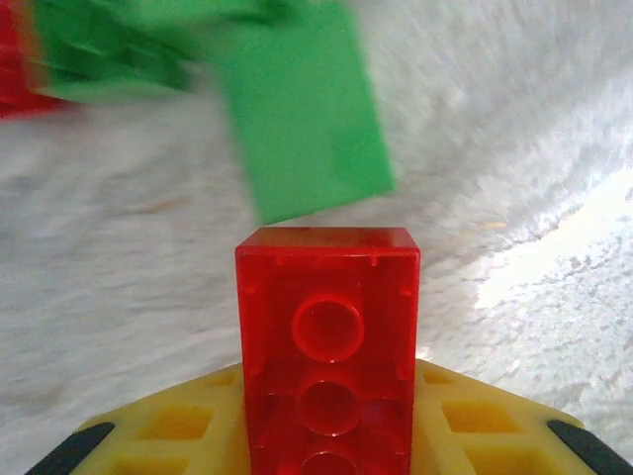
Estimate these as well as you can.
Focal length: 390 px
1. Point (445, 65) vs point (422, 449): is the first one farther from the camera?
Yes
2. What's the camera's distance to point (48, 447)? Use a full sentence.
From the lens, point (48, 447) is about 154 millimeters away.
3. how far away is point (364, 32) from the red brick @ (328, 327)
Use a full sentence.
Point (364, 32) lies at a distance from the red brick @ (328, 327) of about 80 millimeters.
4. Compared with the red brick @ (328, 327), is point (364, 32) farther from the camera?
Yes
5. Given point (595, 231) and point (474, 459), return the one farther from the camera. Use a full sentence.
Ranking point (595, 231) and point (474, 459) by depth, the farther comes out as point (595, 231).
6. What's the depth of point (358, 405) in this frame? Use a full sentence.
Seen from the camera, point (358, 405) lies at a depth of 69 millimeters.
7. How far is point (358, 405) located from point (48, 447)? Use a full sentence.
Measured point to point, point (358, 405) and point (48, 447) are 153 millimeters apart.
